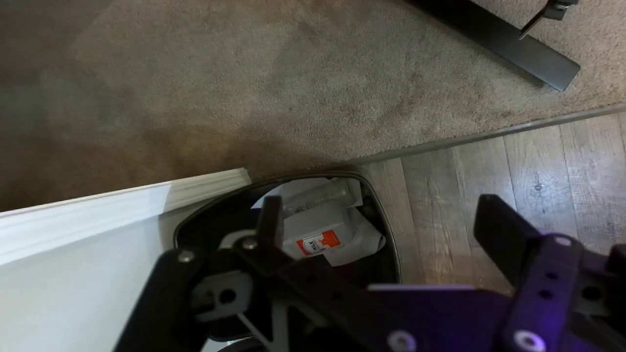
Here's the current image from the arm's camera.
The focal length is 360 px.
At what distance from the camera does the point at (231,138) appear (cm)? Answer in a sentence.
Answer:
The estimated depth of the point at (231,138) from the camera is 123.6 cm.
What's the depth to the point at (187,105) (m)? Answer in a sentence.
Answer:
The estimated depth of the point at (187,105) from the camera is 1.253 m.
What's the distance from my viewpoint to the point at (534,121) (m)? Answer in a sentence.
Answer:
The estimated depth of the point at (534,121) from the camera is 1.043 m.
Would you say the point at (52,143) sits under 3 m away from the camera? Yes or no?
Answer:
Yes.
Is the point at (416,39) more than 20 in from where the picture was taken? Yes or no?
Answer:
Yes.
